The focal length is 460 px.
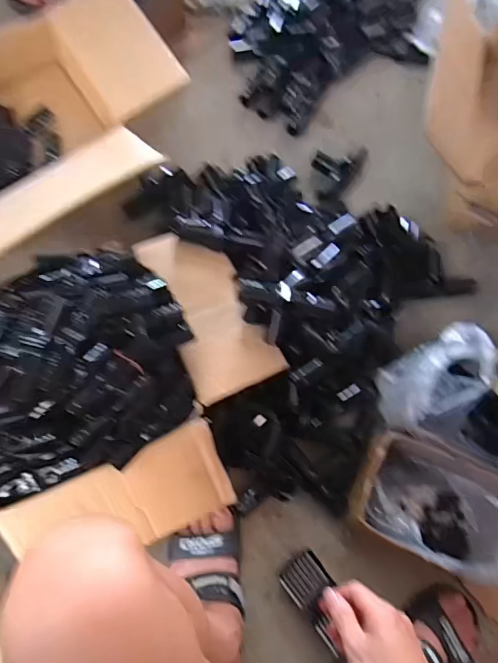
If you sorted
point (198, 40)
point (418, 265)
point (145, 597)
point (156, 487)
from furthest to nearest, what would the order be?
point (198, 40), point (418, 265), point (156, 487), point (145, 597)

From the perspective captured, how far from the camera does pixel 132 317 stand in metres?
0.568

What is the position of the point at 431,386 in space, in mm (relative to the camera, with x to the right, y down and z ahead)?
(263, 83, 680)

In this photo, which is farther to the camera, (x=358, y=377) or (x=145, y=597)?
(x=358, y=377)

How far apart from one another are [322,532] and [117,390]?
386 millimetres

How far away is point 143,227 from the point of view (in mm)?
875

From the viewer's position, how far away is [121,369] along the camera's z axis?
1.786 ft

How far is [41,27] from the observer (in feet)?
2.684

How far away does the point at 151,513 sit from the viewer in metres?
0.609

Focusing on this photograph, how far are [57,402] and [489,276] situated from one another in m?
0.781

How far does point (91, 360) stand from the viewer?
0.536 m

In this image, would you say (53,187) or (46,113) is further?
(46,113)

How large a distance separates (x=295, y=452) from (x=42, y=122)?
775 mm

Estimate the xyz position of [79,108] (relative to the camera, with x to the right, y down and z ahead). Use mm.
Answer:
(-330, -430, 907)

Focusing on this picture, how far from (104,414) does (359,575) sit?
44.4 centimetres

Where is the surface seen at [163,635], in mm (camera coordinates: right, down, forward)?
(-59, 212, 298)

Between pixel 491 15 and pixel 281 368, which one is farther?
pixel 491 15

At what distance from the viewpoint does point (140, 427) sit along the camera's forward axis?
22.42 inches

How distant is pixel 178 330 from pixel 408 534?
421 mm

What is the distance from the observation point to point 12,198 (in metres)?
0.703

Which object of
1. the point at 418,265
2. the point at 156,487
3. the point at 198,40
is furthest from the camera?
the point at 198,40

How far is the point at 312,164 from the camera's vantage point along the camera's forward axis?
3.055ft

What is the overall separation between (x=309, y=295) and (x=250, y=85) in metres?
0.562
